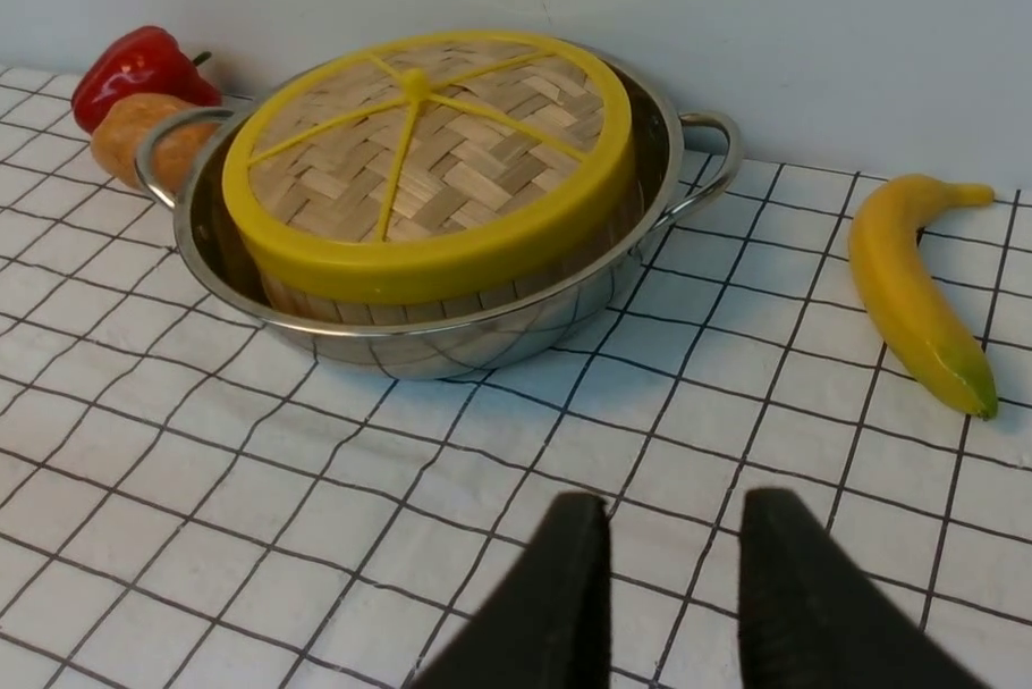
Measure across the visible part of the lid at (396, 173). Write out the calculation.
Physical size ≈ 21.4 cm
Endpoints: (228, 208), (629, 127)
Apparent size = √((629 - 228)² + (208 - 127)²) = 409 px
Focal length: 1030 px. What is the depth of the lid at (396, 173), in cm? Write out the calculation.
Distance from the camera = focal length × physical size / apparent size = 1030 × 21.4 / 409 = 53.9 cm
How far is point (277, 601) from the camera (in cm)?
47.3
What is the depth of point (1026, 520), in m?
0.46
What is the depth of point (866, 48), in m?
0.60
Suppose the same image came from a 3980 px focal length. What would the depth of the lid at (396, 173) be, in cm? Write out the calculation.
Distance from the camera = focal length × physical size / apparent size = 3980 × 21.4 / 409 = 208.2 cm
